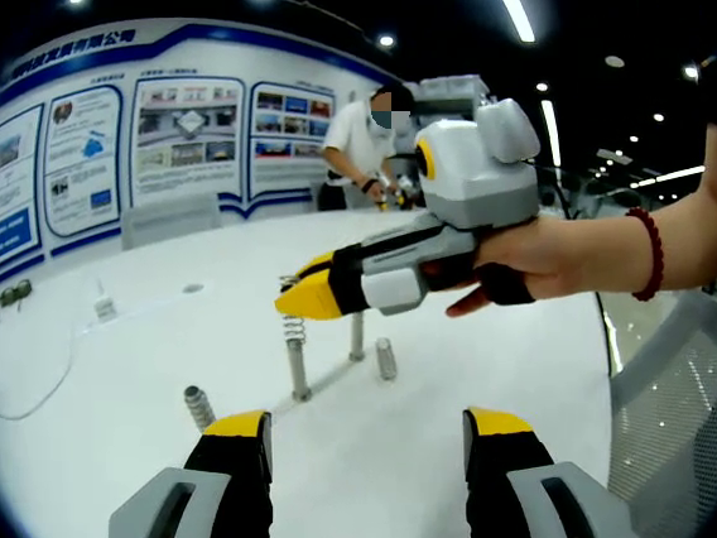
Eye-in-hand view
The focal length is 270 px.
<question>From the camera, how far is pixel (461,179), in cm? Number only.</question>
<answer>12.7</answer>
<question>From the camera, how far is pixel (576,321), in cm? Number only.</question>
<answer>33.3</answer>
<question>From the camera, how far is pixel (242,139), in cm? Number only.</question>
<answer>193.3</answer>
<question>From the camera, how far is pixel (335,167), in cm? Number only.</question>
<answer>139.0</answer>
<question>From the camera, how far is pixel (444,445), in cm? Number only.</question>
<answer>16.1</answer>
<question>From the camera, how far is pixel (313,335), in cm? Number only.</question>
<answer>30.3</answer>
